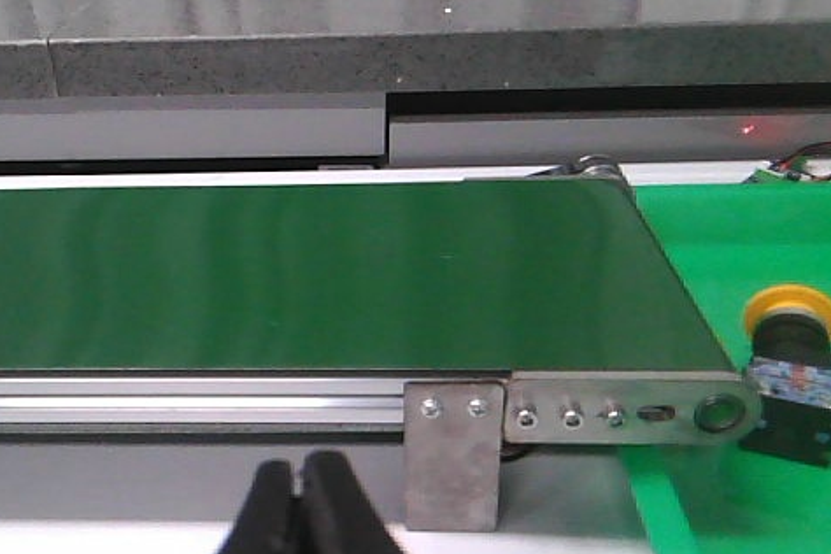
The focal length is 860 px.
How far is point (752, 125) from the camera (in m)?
0.57
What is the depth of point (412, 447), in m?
0.30
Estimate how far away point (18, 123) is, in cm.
59.9
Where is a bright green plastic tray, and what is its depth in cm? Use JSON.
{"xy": [752, 533], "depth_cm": 31.1}
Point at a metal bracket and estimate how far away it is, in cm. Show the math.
Position in the image: (453, 419)
Opposite edges: (405, 455), (500, 455)
Apparent span = 500 - 405 = 95 px
True span ≈ 3.3 cm
Distance = focal length · true span / apparent span = 860 · 3.3 / 95 = 29.9 cm
